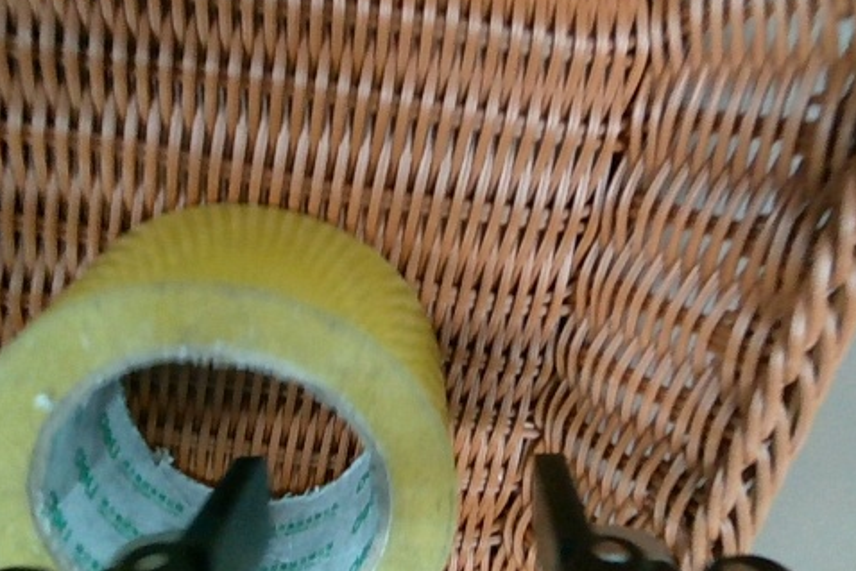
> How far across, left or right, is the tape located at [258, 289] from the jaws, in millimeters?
Maybe 26 millimeters to the left.
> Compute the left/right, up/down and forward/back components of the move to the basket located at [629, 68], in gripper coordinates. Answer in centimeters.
You'd move 6 centimeters to the right, 10 centimeters up and 1 centimeter forward.
